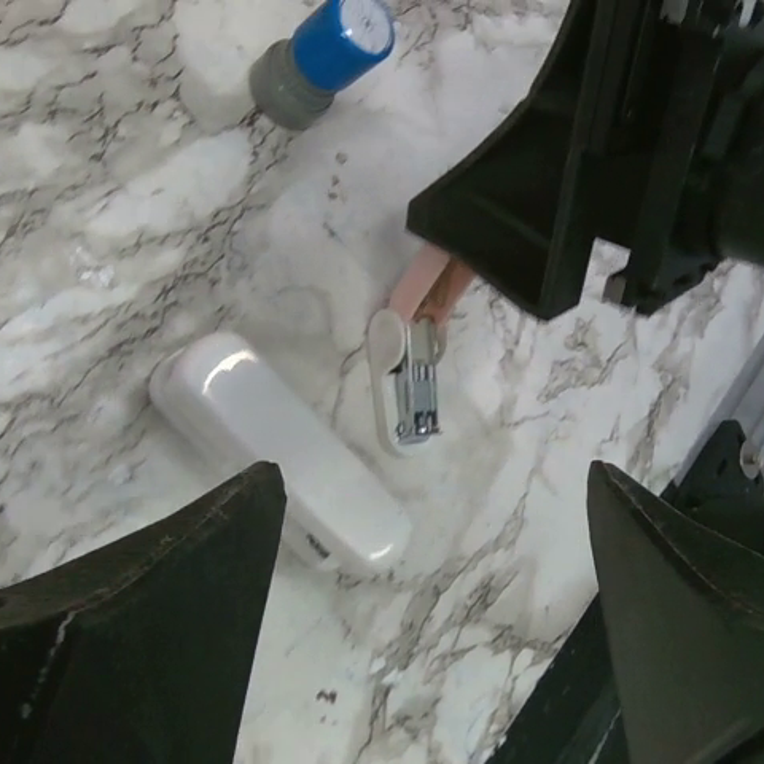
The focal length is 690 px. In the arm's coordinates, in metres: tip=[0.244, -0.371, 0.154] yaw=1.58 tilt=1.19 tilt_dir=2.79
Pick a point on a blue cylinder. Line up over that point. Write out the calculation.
Blue cylinder: at (344, 35)
Going straight down, the gripper lands at: (192, 494)
Error right in the picture ≈ 0.016 m
Error up in the picture ≈ 0.157 m
Picture right, in the arm's axes = (cos(yaw), sin(yaw)) = (cos(1.58), sin(1.58)) = (-0.009, 1.000)
Picture up, in the arm's axes = (-sin(yaw), cos(yaw)) = (-1.000, -0.009)
Move = error right · picture right + error up · picture up = 0.016 · (-0.009, 1.000) + 0.157 · (-1.000, -0.009) = (-0.157, 0.015) m
Goal = tip + move = (0.244, -0.371) + (-0.157, 0.015) = (0.087, -0.356) m
Length of the move = √((-0.157)² + 0.015²) = 0.158 m
Already lined up (within 0.02 m)? 0.158 ≥ 0.02, so no
